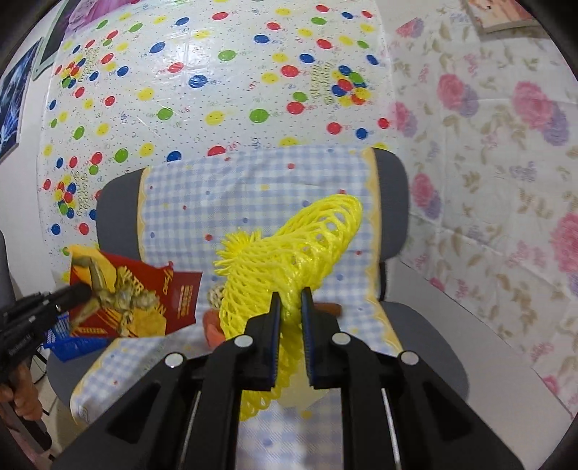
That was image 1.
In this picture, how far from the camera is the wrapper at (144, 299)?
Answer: About 18.9 centimeters from the camera.
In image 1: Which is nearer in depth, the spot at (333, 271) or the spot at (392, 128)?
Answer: The spot at (333, 271), it seems.
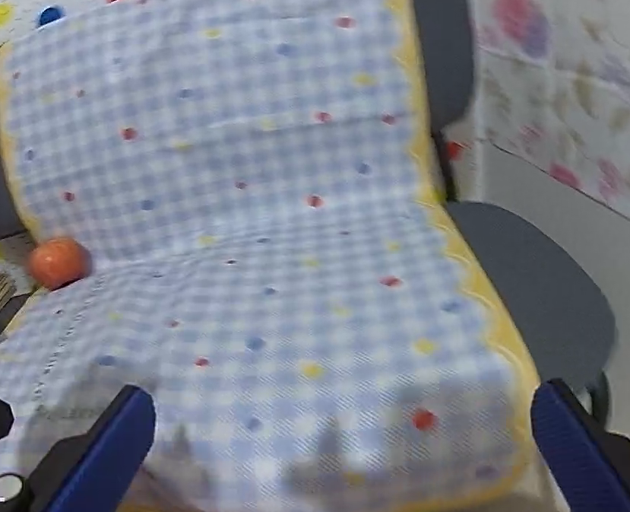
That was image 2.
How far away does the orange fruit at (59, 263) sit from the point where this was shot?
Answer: About 57.0 centimeters from the camera.
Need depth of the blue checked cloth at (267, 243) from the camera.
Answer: It's 56.7 centimeters away.
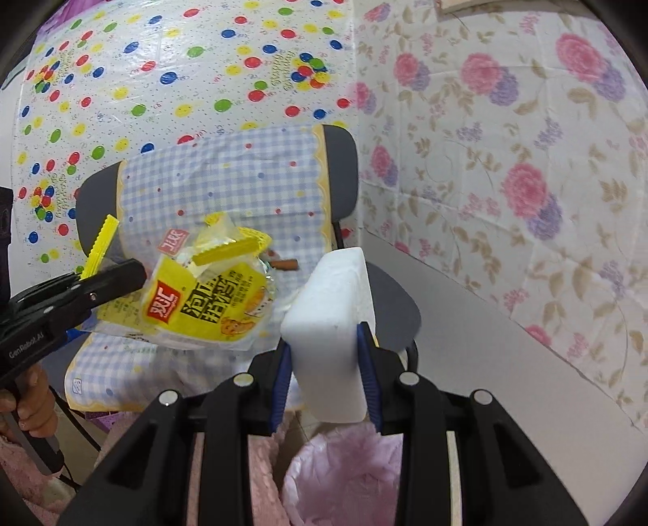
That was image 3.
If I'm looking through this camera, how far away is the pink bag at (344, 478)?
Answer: 40.8 centimeters from the camera.
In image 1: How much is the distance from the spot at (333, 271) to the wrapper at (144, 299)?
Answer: It's about 39.7 centimeters.
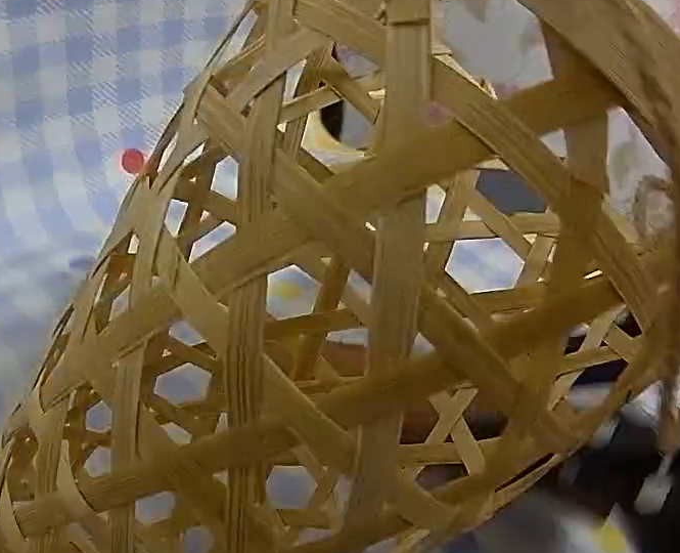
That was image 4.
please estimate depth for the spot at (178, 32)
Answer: I'd say 33.5 centimeters.
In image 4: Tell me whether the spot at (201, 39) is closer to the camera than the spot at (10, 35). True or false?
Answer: false
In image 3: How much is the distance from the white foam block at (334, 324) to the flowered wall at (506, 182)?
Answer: Around 50.6 centimeters.
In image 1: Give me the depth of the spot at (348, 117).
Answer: Looks like 58.3 centimeters.
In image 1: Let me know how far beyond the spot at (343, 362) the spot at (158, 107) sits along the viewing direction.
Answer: Just about 39.4 centimeters.
